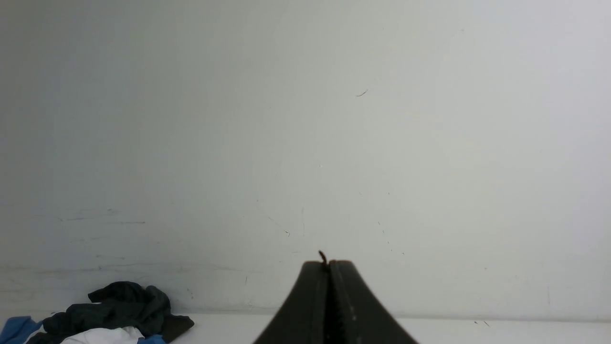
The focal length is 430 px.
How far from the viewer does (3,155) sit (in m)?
0.99

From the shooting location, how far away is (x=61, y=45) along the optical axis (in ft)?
2.92

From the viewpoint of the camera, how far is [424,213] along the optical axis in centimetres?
81.3

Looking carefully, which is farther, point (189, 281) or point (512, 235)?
point (189, 281)

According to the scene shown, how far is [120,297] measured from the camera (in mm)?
925

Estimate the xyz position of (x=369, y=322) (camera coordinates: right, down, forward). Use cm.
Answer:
(1.0, 2.7, 8.2)

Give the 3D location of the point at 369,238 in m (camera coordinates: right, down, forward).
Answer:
(0.108, 0.115, 0.852)

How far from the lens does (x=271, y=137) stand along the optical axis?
0.84 m

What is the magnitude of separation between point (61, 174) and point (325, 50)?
0.65m

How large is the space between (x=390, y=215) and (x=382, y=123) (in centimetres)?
17.7

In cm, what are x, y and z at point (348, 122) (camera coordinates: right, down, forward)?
(6.2, -10.7, 80.1)

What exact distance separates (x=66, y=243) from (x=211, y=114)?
49.2cm

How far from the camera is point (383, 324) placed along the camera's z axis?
82mm

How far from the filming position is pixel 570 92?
70.9 centimetres

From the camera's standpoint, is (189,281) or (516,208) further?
(189,281)

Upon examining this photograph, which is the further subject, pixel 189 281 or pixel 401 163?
pixel 189 281

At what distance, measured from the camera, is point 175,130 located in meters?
0.88

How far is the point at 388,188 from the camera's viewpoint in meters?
0.82

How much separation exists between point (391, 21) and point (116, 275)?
0.81m

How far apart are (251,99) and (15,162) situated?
1.940ft

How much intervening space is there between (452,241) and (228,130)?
482 millimetres
